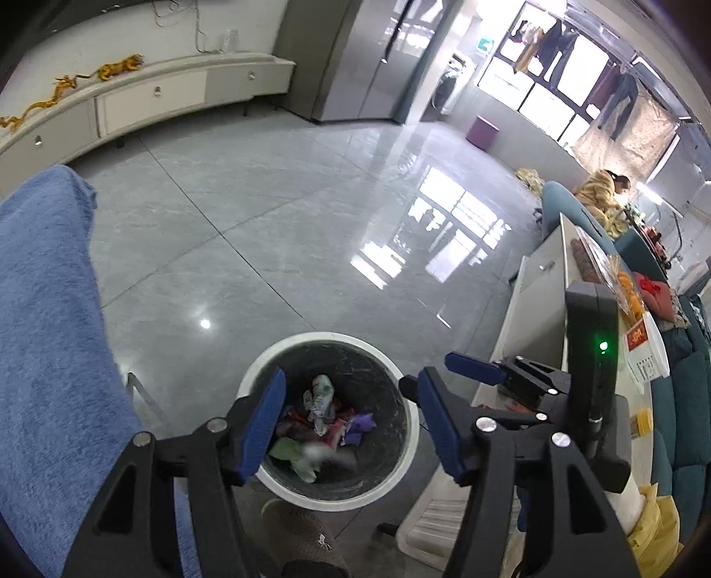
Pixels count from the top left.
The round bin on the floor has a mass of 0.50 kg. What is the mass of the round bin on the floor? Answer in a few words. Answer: 0.50 kg
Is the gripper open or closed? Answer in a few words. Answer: It is open
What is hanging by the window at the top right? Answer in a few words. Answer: Clothes hung up to dry
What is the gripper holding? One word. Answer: Nothing
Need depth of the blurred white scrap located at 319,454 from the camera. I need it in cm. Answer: 42.8 centimetres.
